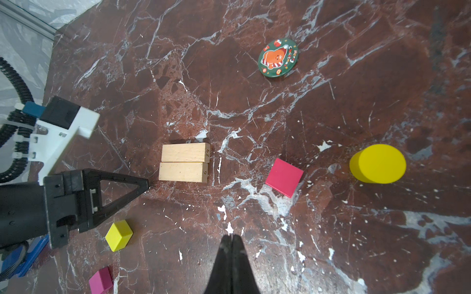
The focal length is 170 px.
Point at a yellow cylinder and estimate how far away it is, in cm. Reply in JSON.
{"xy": [378, 163], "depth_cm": 13.5}
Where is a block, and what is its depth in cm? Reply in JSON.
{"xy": [180, 172], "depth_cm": 23.2}
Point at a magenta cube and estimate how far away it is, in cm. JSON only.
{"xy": [100, 282], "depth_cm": 26.1}
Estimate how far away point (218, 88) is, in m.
0.245
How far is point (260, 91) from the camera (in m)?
0.218
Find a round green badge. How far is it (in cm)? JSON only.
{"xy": [278, 55], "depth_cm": 20.6}
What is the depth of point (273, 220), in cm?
18.9
